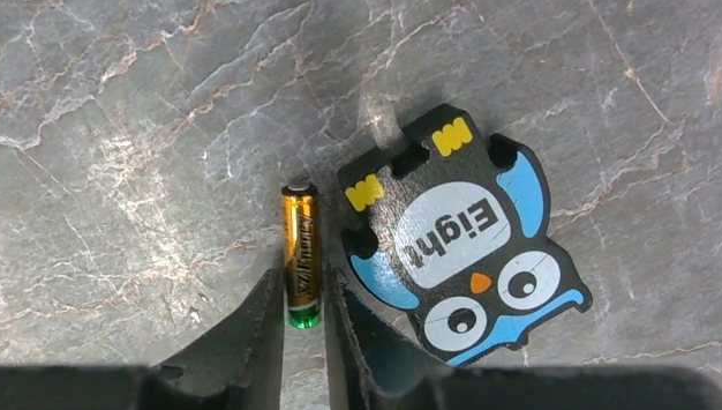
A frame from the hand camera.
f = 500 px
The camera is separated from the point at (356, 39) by 132 millimeters.
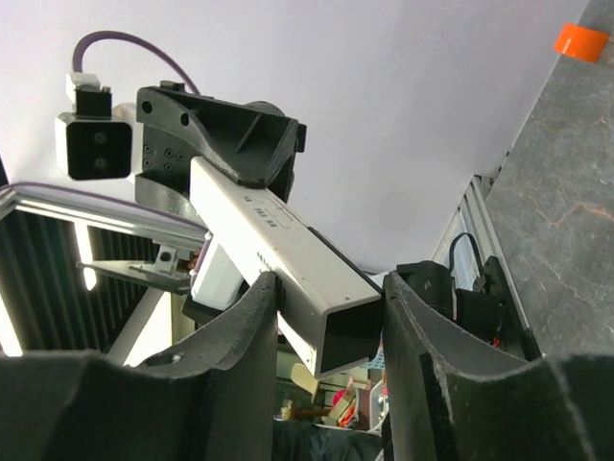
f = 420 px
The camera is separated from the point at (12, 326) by 2897 millimeters.
